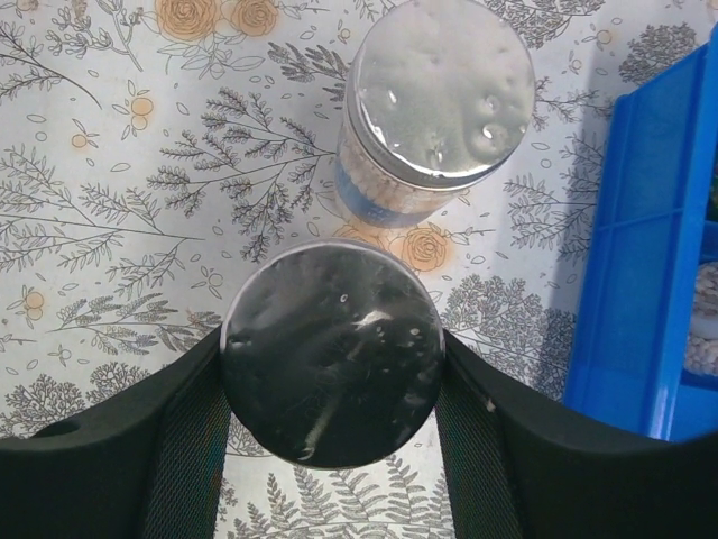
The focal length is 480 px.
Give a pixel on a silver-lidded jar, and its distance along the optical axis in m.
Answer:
(331, 389), 0.116 m

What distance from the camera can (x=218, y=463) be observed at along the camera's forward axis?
111mm

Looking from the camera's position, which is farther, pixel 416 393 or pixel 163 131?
pixel 163 131

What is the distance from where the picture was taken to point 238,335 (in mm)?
116

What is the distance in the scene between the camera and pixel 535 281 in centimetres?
29.8

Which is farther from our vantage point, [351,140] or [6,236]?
[6,236]

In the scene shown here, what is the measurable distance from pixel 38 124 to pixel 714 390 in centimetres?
39.5

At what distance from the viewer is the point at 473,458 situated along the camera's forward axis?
0.09 m

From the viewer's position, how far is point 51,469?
0.153 ft

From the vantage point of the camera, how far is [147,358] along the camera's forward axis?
278 mm

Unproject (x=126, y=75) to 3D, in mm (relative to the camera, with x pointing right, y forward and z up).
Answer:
(-140, 285, 116)

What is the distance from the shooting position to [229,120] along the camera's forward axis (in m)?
0.29

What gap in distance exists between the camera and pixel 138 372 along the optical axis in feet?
0.91

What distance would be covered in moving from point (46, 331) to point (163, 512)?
0.25 meters

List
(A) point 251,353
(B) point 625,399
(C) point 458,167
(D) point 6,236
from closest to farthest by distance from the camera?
(A) point 251,353, (C) point 458,167, (B) point 625,399, (D) point 6,236

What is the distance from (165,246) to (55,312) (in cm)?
7.5

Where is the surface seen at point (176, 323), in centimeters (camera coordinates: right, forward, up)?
(-10.8, 28.0, -3.2)

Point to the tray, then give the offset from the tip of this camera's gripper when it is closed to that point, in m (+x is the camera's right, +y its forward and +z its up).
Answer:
(640, 225), offset (0.154, 0.106, 0.043)

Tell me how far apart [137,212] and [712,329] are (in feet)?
1.02
